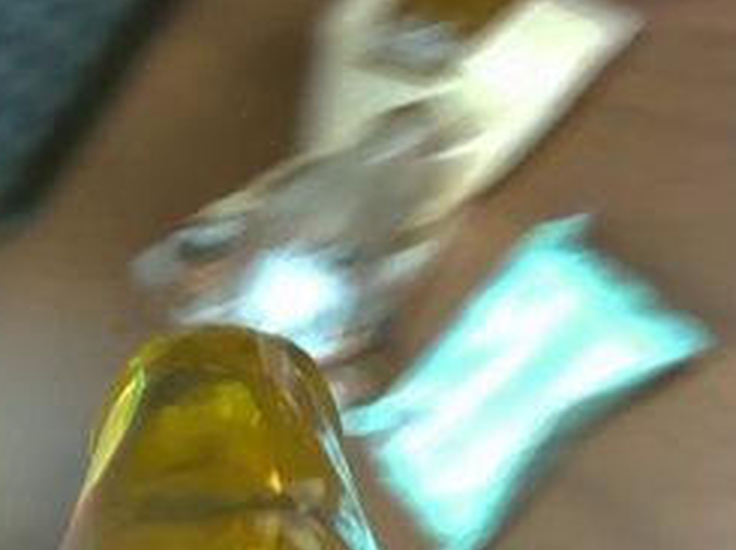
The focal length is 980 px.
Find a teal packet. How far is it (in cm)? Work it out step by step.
Pixel: (563, 338)
Endpoints: (456, 323), (564, 444)
Size in the image = sqrt((564 - 456)^2 + (444 - 323)^2) = 162 px
Actual size ≈ 6.5 cm
Distance from the camera = focal length * actual size / size in the image = 980 * 6.5 / 162 = 39.3 cm
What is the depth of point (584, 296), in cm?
36.9
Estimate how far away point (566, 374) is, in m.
0.363
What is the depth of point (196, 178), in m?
0.596
